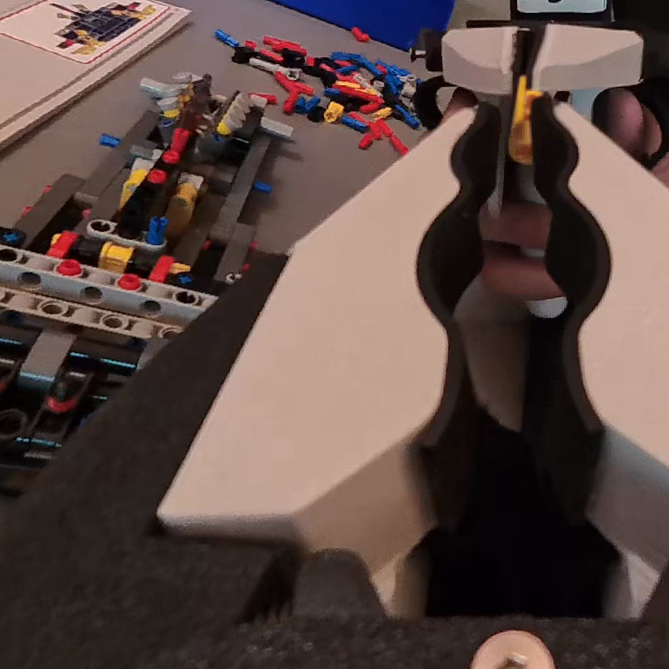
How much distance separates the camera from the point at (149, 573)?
I'd estimate 0.071 m.

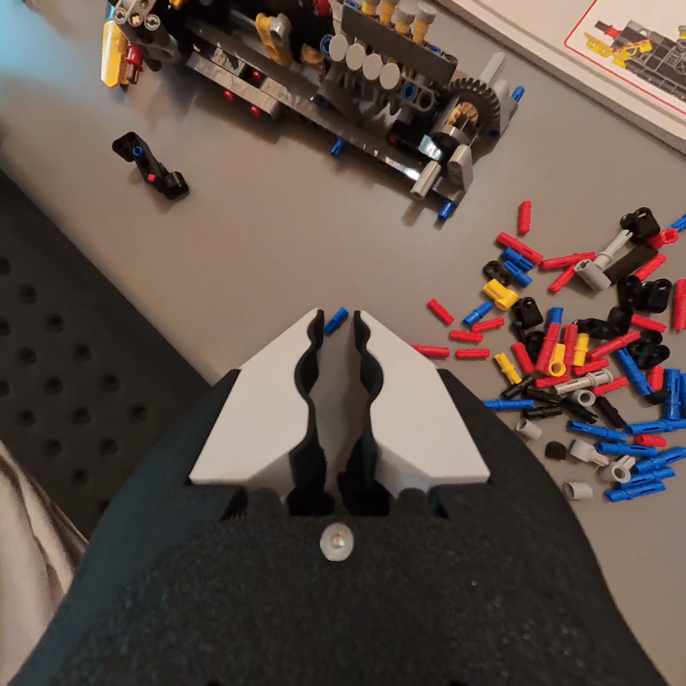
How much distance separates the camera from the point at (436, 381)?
I'd estimate 0.090 m.

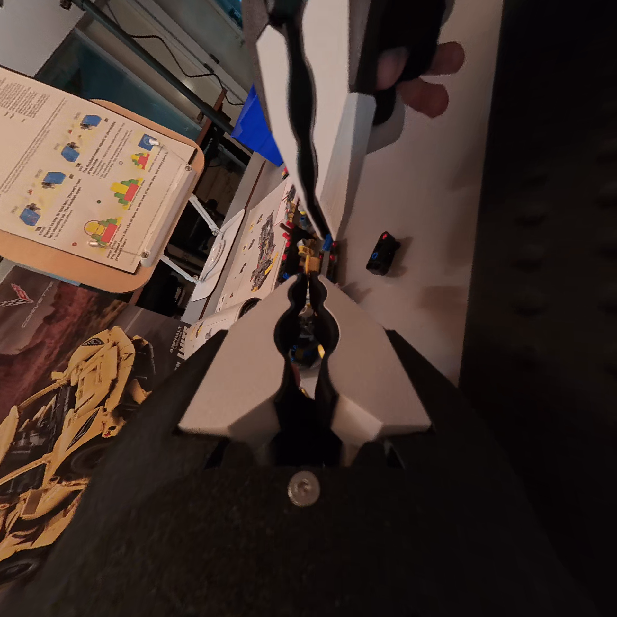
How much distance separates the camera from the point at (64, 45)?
I'd estimate 3.051 m.

